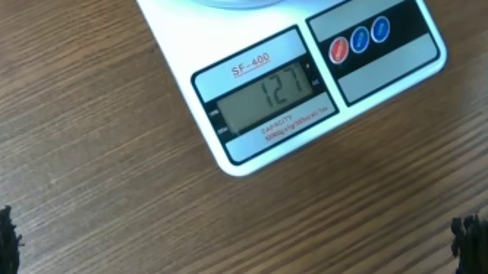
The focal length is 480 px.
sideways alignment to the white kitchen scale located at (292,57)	right: 2.4 centimetres
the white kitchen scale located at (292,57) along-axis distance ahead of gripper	17.4 centimetres
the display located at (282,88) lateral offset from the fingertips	right: 1.9 centimetres
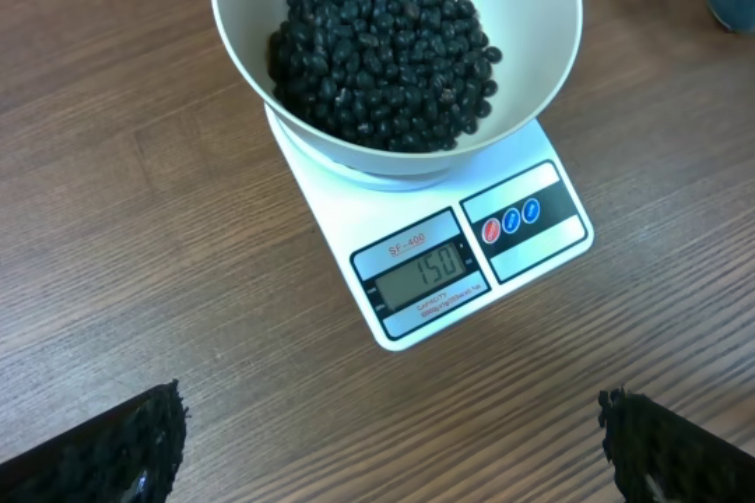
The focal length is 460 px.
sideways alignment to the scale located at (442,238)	right: 2.2 centimetres
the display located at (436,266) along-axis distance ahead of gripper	16.5 centimetres
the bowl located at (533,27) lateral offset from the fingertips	right: 6.9 centimetres
